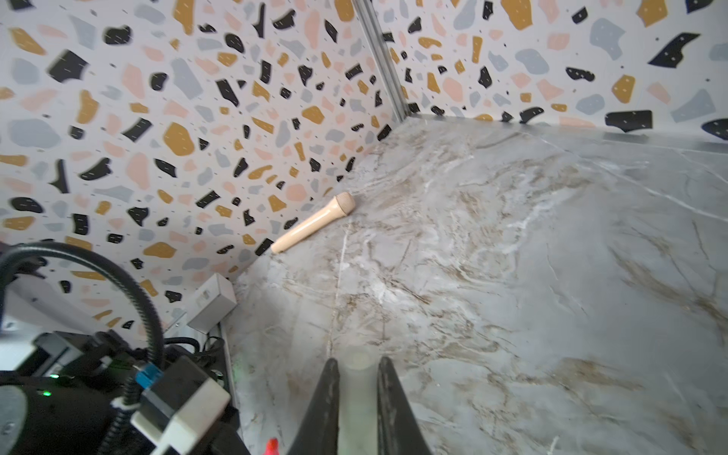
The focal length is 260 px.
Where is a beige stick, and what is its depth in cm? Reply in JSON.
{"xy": [339, 207], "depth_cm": 57.8}
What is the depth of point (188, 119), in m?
0.564
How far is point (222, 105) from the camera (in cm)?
58.6
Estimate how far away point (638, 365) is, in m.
0.240
